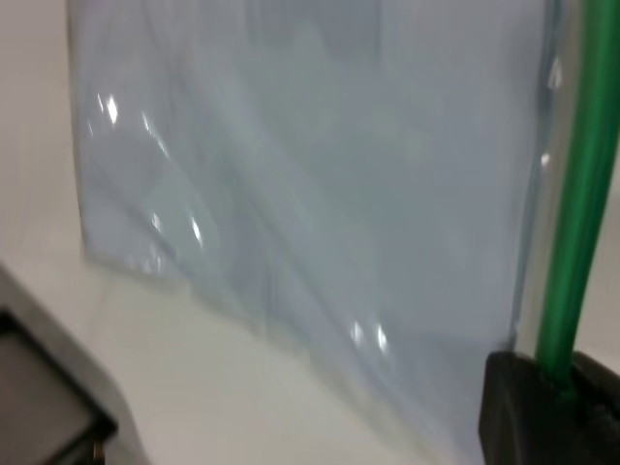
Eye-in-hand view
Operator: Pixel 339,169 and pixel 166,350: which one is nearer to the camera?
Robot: pixel 339,169
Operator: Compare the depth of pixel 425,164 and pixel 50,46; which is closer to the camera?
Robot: pixel 425,164
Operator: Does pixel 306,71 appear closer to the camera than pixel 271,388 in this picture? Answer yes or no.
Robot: yes
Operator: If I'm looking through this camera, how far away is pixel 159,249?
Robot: 271 millimeters
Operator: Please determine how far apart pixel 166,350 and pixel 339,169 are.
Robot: 125 millimeters
